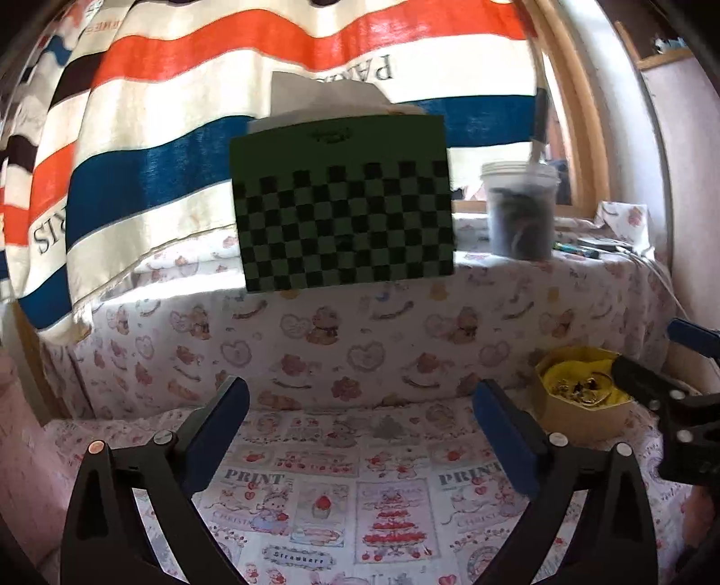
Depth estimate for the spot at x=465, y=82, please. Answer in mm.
213 millimeters
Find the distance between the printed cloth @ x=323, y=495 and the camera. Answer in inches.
6.6 inches
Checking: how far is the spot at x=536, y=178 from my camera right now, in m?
0.216 meters
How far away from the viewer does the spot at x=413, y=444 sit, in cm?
21.8 centimeters
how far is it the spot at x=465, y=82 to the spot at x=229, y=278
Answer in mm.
342 millimeters
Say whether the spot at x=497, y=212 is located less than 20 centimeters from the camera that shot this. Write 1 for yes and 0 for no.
0
